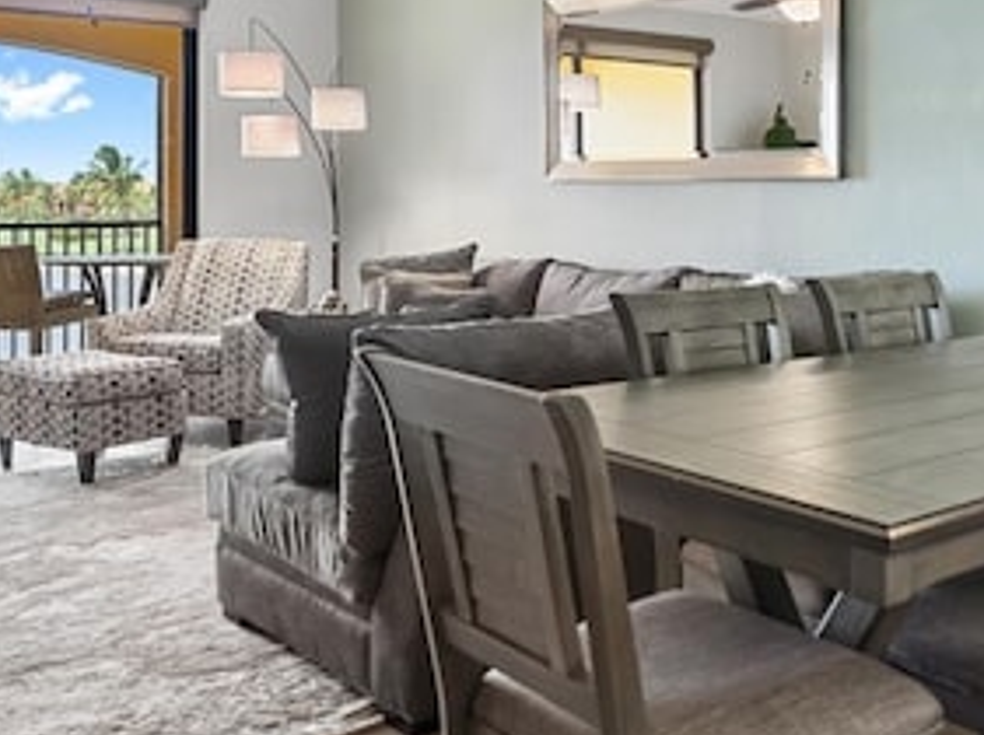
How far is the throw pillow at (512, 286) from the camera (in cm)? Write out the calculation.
Opposite edges: (472, 279), (543, 279)
True size ≈ 31.2 cm
Size in the image = 543 - 472 = 71 px
Focal length ≈ 1190 px
Depth = focal length × true size / size in the image = 1190 × 31.2 / 71 = 522.9 cm
